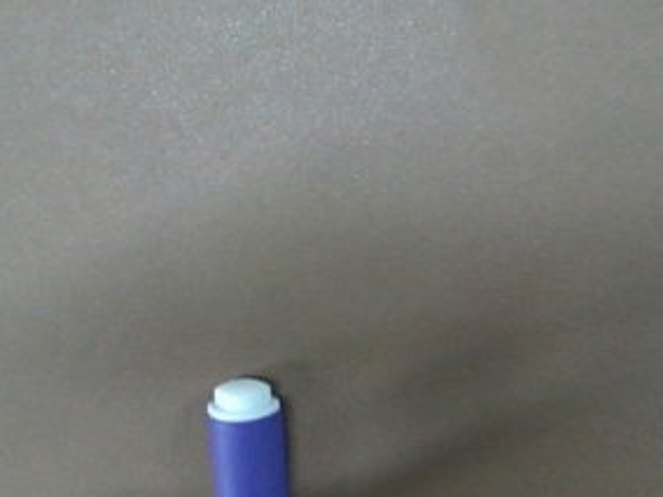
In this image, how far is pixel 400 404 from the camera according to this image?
0.625 feet

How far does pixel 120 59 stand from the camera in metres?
0.184

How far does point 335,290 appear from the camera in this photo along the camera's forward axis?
0.617ft

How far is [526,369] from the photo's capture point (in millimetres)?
190

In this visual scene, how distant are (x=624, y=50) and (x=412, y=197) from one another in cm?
5.2

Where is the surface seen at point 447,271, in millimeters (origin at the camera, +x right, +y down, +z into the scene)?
(24, 5, 188)

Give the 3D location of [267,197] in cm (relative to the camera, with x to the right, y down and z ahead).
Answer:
(-1.3, -1.0, 18.6)

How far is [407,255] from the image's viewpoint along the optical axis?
187 mm

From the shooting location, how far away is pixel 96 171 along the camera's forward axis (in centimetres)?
18.6

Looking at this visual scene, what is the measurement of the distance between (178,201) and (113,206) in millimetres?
14

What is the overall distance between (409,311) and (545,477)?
46 millimetres

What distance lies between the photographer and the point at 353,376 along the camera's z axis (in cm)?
19.0

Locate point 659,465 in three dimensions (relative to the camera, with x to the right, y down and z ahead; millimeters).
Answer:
(69, 46, 192)

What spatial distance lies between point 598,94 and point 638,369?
0.189 feet

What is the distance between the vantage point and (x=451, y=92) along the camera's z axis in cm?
18.5

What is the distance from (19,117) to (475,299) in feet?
0.332

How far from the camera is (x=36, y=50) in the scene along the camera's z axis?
0.183m
